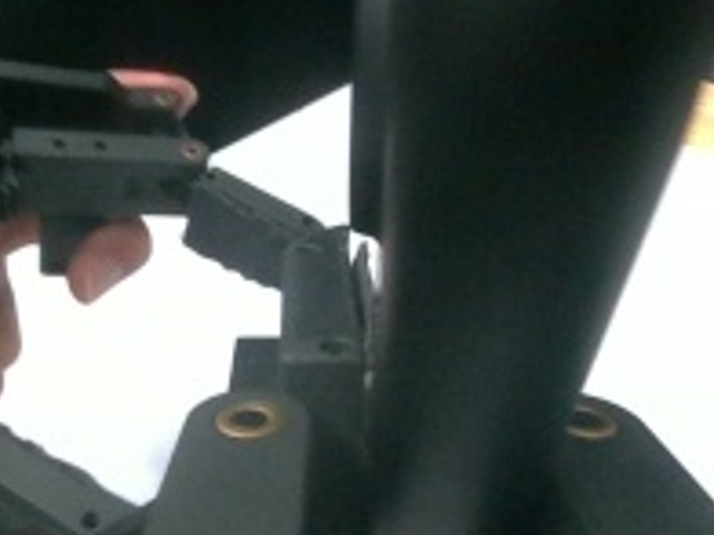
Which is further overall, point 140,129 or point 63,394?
point 63,394

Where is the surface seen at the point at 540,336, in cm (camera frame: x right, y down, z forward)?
(1.1, 0.4, 4.8)

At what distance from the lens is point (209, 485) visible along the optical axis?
6.2 centimetres

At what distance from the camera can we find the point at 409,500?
63 mm

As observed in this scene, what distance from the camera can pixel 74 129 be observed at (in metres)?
0.197

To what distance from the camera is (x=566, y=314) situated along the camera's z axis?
0.047 m

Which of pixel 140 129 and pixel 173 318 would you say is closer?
pixel 140 129

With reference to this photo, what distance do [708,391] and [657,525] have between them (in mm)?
311

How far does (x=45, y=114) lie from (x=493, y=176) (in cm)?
18.0

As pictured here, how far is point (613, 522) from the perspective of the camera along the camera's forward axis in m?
0.063

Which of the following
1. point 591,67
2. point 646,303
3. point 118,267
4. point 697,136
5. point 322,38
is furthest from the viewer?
point 322,38

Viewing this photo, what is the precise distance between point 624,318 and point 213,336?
0.209 metres

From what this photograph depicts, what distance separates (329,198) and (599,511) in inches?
17.69

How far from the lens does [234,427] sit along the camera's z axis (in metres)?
0.071

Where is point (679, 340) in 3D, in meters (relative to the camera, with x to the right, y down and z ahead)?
(0.144, 0.033, 0.371)

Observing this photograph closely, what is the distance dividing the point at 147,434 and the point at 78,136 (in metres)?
0.225

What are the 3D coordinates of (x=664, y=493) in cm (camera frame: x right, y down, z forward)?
(2.5, 1.8, 6.7)

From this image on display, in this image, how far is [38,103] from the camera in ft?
0.637

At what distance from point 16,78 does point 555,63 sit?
18.8 centimetres

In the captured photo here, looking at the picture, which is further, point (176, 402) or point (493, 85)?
point (176, 402)

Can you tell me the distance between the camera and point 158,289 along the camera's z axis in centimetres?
46.7

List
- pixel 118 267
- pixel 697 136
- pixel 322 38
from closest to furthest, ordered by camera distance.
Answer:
pixel 118 267 < pixel 697 136 < pixel 322 38

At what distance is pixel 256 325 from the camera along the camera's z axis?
42.9 cm
